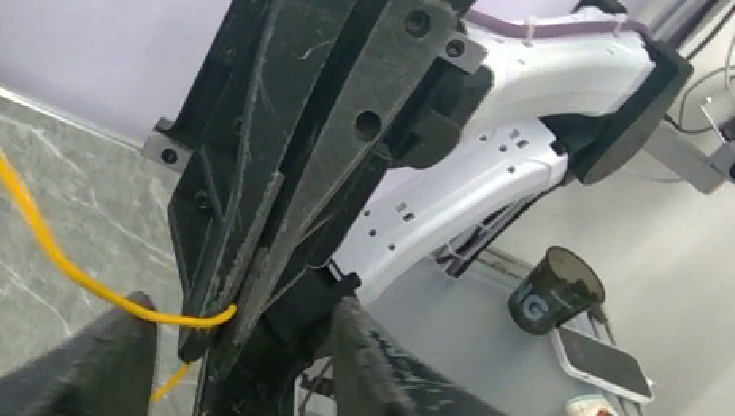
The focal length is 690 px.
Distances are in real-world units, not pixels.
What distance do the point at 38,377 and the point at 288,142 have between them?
0.112 metres

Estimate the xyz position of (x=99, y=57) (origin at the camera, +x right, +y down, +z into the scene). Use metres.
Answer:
(-0.293, -0.165, 0.722)

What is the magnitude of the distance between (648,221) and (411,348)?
0.576 m

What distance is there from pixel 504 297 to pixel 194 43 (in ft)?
1.651

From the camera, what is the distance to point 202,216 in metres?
0.218

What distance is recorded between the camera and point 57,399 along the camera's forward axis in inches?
3.36

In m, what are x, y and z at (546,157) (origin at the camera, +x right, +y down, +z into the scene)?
(0.131, -0.037, 0.533)

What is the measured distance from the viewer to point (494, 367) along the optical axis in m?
0.803

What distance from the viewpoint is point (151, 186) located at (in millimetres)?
704

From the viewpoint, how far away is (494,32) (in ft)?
1.402

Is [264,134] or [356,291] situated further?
[356,291]

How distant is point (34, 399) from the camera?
82 millimetres

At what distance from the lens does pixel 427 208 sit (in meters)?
0.529

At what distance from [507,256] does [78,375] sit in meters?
0.929

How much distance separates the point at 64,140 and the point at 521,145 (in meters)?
0.451

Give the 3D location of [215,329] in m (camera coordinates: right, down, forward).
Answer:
(-0.039, 0.031, 0.172)

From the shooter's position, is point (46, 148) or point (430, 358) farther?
point (430, 358)

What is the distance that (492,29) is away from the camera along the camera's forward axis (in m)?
0.429

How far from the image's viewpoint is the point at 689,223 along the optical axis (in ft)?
3.791

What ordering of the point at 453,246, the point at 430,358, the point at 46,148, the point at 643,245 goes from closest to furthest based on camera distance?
the point at 46,148 < the point at 430,358 < the point at 453,246 < the point at 643,245

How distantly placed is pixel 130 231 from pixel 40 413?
0.595m

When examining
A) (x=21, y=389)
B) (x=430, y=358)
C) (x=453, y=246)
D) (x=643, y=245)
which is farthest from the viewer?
(x=643, y=245)

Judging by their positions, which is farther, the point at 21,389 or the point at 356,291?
the point at 356,291
